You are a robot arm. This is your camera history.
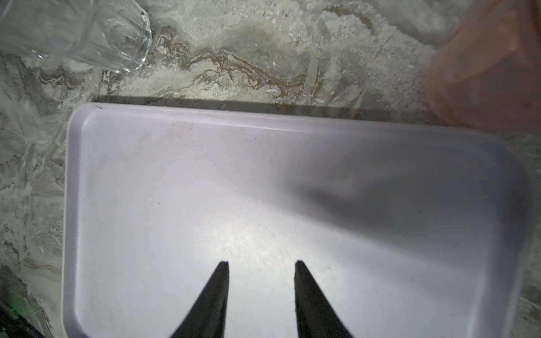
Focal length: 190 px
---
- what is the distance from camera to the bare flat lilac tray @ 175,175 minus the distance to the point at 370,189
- ~4.8 cm
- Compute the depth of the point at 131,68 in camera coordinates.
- ~19.3 cm
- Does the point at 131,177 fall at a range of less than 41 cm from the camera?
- yes
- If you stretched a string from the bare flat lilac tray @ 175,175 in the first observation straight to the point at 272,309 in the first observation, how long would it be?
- ~13.8 cm
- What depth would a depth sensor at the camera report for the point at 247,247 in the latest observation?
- ~16.1 cm
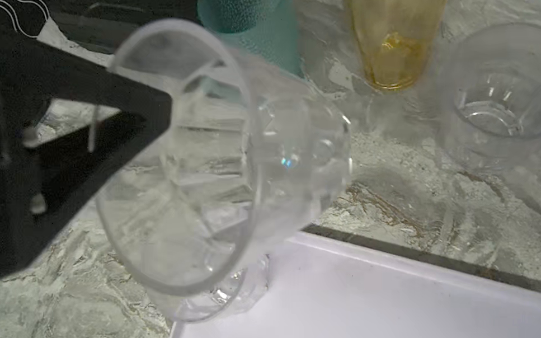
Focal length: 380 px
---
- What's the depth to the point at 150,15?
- ~40.8 cm
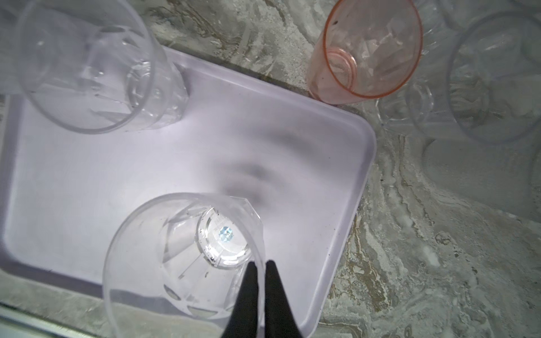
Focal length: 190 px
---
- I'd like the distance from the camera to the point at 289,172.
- ~21.9 cm
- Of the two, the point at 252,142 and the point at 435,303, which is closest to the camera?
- the point at 252,142
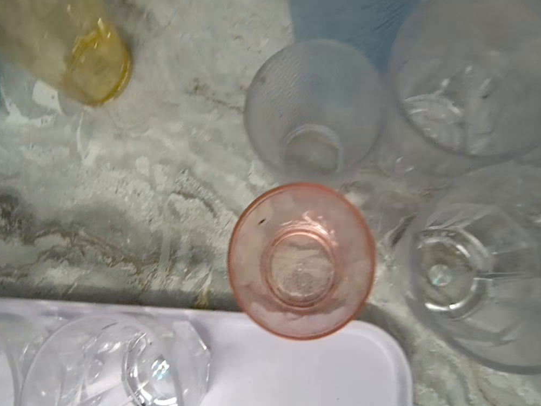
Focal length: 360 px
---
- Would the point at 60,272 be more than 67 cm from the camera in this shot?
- no
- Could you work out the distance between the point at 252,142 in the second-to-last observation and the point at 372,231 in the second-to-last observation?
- ~18.0 cm
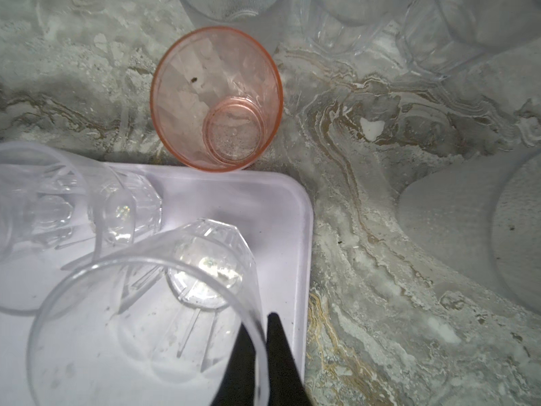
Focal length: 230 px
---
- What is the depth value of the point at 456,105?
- ~20.2 cm
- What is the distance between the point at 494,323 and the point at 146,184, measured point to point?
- ~32.6 cm
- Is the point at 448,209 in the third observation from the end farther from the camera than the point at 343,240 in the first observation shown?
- yes
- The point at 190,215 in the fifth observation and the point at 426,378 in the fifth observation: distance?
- ~25.1 cm
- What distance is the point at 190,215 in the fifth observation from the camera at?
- ~20.0 cm
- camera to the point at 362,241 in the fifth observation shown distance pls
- ~20.6 cm
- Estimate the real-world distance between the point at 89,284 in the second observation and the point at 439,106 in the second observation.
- ~38.7 cm
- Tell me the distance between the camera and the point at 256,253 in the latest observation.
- ~20.2 cm
